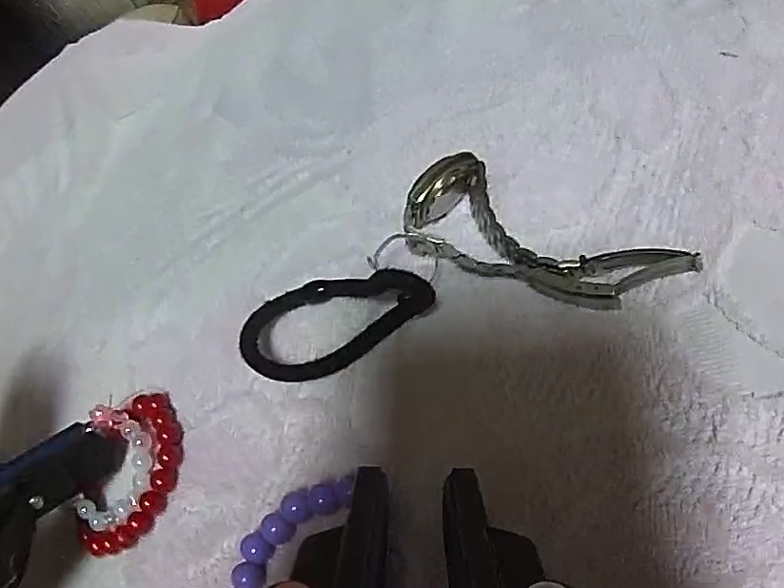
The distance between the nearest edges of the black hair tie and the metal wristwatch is 1.0 centimeters.
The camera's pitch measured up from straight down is 45°.
